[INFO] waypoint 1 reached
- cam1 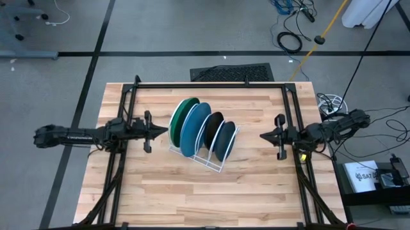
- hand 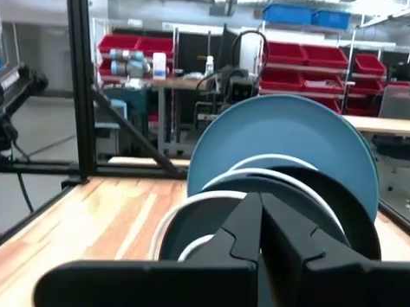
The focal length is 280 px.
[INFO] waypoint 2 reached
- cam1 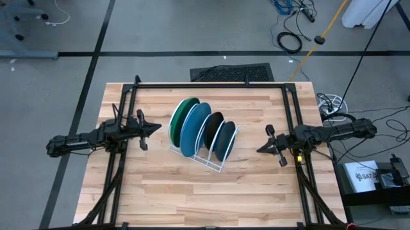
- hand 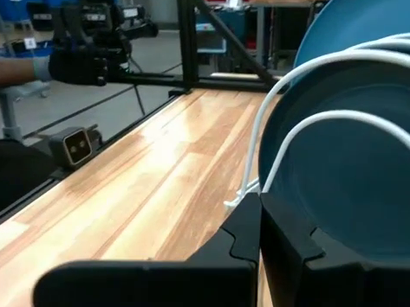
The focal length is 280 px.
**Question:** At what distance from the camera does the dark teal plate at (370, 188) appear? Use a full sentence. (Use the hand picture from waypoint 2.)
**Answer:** The distance between the camera and the dark teal plate at (370, 188) comes out to 0.20 metres.

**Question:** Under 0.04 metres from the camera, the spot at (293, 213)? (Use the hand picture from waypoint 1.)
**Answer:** No.

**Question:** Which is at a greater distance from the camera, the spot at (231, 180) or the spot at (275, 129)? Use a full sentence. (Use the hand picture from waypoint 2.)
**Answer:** Comparing the spot at (275, 129) and the spot at (231, 180), the more distant object is the spot at (231, 180).

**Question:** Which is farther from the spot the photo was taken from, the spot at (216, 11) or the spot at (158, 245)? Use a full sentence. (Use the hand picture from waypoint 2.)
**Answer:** Seen from the camera, of the spot at (216, 11) and the spot at (158, 245) the further one is the spot at (216, 11).

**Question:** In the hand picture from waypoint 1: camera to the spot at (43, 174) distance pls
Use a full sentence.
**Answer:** From the look of it, the spot at (43, 174) is 0.78 metres from the camera.

